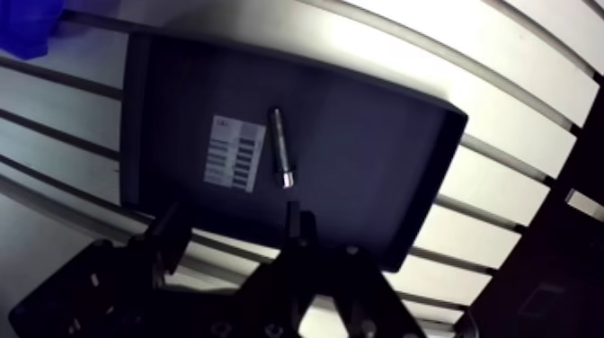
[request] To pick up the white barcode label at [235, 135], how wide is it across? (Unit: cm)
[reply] 3.5 centimetres
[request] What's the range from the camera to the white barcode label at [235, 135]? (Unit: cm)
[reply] 22.5 centimetres
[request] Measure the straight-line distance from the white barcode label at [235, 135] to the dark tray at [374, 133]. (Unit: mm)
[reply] 91 millimetres
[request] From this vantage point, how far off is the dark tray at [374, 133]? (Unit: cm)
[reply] 22.1 centimetres
